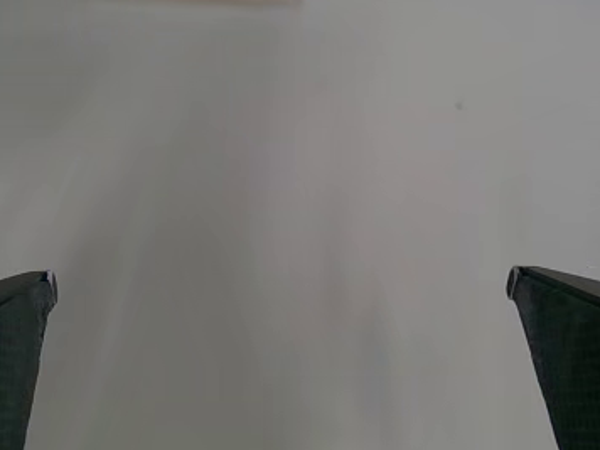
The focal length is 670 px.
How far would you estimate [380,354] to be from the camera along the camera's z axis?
0.209 meters

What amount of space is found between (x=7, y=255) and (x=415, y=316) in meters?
0.139

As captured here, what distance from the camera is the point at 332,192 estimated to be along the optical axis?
267 millimetres

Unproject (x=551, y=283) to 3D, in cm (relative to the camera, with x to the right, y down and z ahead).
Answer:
(3.5, 0.8, 9.5)

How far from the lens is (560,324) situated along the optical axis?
9.2 centimetres

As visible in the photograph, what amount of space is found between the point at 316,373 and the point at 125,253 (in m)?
0.078

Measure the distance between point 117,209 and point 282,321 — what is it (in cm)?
7.6

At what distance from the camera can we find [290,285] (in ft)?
0.745

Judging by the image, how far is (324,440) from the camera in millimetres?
184

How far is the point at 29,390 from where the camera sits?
9.0 cm

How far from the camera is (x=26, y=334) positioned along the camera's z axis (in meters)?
0.089

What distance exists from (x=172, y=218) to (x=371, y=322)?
82 mm

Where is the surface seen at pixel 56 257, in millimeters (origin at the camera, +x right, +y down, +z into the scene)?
(-83, 11, 220)

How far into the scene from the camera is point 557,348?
9.2cm

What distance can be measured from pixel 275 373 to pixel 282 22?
222mm

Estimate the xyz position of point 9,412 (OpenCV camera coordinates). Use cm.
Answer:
(-3.6, 2.3, 8.0)

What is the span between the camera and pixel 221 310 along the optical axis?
21.5 centimetres

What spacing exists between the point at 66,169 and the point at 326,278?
0.364 ft
